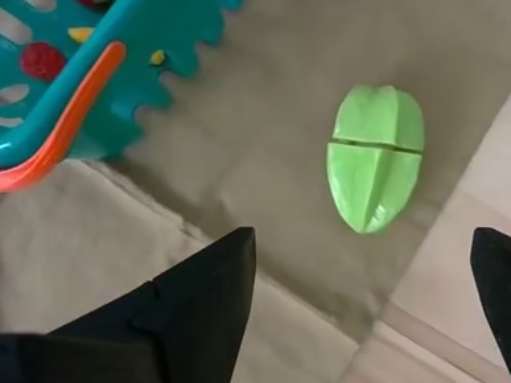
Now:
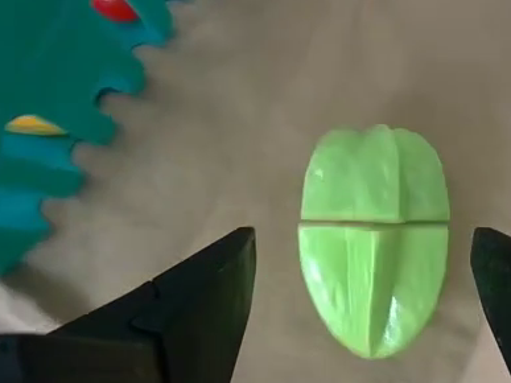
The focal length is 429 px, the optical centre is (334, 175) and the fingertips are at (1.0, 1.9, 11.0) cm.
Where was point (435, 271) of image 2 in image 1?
[409, 182]
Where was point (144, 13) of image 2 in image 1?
out of view
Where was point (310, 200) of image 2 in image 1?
[341, 126]
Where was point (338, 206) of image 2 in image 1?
[356, 133]
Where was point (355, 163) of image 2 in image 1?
[370, 108]
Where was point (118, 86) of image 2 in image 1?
[209, 36]
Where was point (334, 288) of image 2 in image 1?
[346, 185]
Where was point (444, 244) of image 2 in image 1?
[417, 166]
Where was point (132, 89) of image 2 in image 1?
[215, 38]
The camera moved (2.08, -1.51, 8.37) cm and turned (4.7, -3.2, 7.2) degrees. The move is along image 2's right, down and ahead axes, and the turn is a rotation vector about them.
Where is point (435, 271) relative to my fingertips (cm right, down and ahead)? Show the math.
Match in image 1: (409, 182)
Lens distortion: small
Corrected for the turn = (409, 182) rotated by (-4.7, 3.2, -7.2) degrees = (437, 206)
Disparity in y = 206 - 271 = -65 px
Pixels from centre = 206 - 175 = 31 px
Depth = (focal length · move down - pixels from centre · move ahead) / disparity = (429 · (-1.51) - 31 · 8.37) / (-65) = (-647.79 - 259.47) / (-65) = -907.26 / (-65) = 14.0 cm
Right of the camera = (x - centre x) · depth / focal length = (435 - 334) · 14.0 / 429 = 3.3 cm
Down from the camera = (y - centre y) · depth / focal length = (271 - 175) · 14.0 / 429 = 3.1 cm
From the fingertips = (right, down, depth) - fingertips = (3.3, 3.1, 14.0) - (1.0, 1.9, 11.0) = (2.3, 1.2, 3.0) cm
Is that point where the fingertips would close? no
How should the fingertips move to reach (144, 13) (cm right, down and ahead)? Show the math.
Match in image 1: out of view, so can't triangulate
Depth by eye ≈ 17.0 cm
Right of the camera = (x - centre x) · depth / focal length = (144 - 334) · 17.0 / 429 = -7.5 cm
Down from the camera = (y - centre y) · depth / focal length = (13 - 175) · 17.0 / 429 = -6.4 cm
From the fingertips = (right, down, depth) - fingertips = (-7.5, -6.4, 17.0) - (1.0, 1.9, 11.0) = (-8.5, -8.3, 6.0) cm
Is that point where the fingertips would close? no
